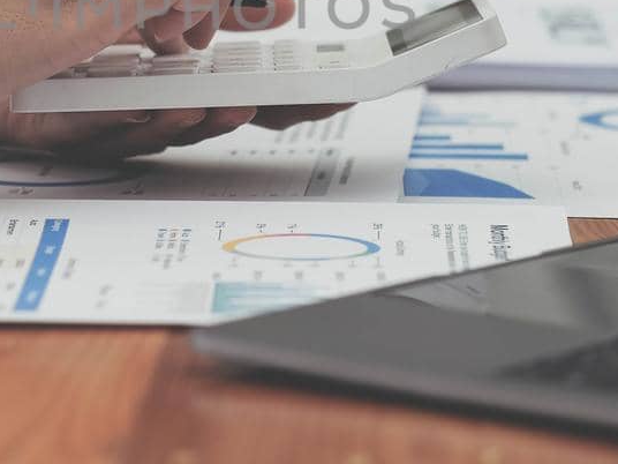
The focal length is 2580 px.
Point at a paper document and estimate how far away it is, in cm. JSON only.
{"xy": [49, 260], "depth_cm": 73.1}
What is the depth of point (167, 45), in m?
0.835
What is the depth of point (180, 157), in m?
0.870
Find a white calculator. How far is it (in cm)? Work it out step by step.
Location: (273, 69)
Edge pixels: (12, 99), (502, 39)
Size in the image = √((502 − 12)² + (99 − 39)²) = 494 px
True size ≈ 15.5 cm
Depth = focal length × true size ÷ size in the image = 2580 × 15.5 ÷ 494 = 81.0 cm
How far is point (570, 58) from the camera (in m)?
0.969
